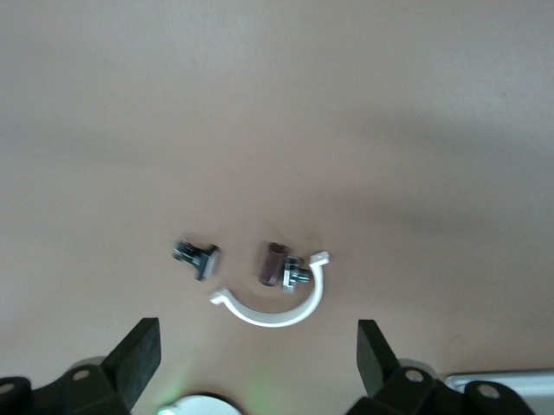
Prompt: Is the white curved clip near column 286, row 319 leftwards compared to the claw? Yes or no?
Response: No.

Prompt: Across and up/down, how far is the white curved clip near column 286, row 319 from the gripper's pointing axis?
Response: 20 millimetres to the right, 146 millimetres down.

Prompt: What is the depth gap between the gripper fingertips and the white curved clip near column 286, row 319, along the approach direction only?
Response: Roughly 368 millimetres.

